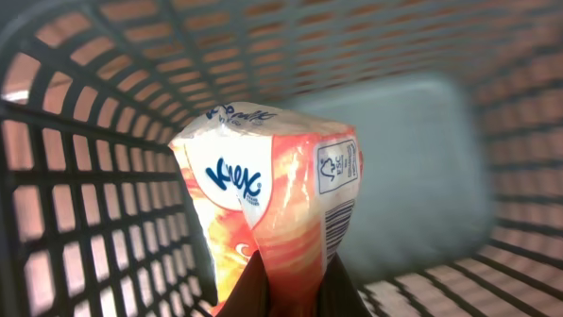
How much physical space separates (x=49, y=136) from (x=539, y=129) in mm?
394

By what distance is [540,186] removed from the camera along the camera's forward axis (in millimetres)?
289

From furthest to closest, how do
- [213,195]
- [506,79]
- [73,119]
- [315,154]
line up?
[506,79] → [73,119] → [213,195] → [315,154]

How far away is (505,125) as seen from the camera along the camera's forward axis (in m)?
0.32

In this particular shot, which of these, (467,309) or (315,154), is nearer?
(315,154)

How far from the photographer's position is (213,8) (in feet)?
0.59

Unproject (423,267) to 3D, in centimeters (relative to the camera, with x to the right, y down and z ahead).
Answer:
(16.4, 12.6, 34.6)

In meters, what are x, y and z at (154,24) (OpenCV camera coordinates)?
(-0.076, -0.081, 0.185)

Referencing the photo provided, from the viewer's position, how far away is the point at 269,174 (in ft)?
0.25

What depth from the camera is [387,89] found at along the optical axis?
1.187 feet

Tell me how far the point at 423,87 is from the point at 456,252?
198mm

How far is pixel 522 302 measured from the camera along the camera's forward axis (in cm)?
25.4

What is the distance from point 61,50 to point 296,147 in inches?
7.16

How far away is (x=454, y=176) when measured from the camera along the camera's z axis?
1.168 ft

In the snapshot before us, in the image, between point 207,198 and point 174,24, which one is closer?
point 207,198

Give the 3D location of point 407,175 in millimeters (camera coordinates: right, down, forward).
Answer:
(151, 21, 360)

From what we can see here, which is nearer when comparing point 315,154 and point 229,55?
point 315,154

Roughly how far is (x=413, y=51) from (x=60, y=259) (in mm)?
322

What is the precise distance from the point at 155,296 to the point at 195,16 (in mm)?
218

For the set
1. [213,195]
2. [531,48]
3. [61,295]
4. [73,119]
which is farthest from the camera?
[531,48]

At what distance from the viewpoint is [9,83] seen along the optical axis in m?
0.17

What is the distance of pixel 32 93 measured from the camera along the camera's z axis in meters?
0.18

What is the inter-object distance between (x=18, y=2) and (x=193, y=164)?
0.14m
